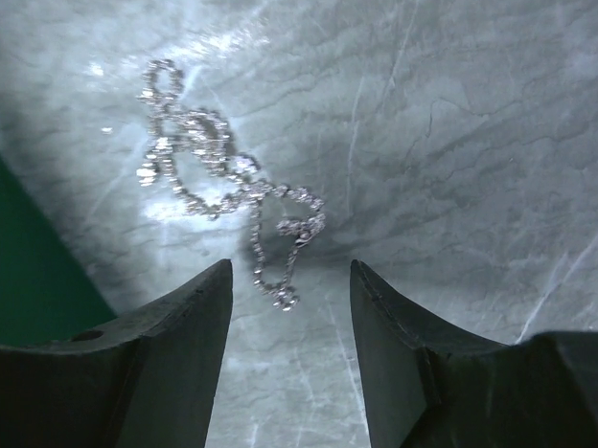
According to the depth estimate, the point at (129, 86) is 13.7 cm from the camera.
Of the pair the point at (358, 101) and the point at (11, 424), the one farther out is the point at (358, 101).
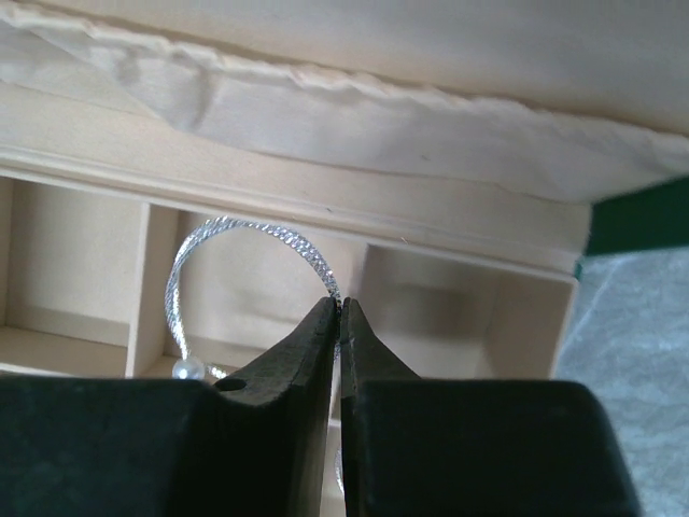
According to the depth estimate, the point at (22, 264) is 18.7 cm from the camera.
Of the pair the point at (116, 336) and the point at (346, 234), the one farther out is the point at (116, 336).
